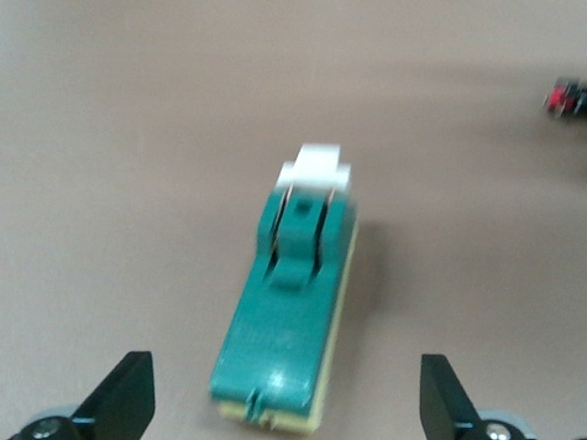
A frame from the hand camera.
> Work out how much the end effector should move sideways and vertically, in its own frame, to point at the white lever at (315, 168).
right by 1.0 centimetres and up by 7.2 centimetres
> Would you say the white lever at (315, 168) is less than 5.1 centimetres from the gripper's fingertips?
no
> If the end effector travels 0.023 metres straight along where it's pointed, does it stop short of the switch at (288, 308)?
yes
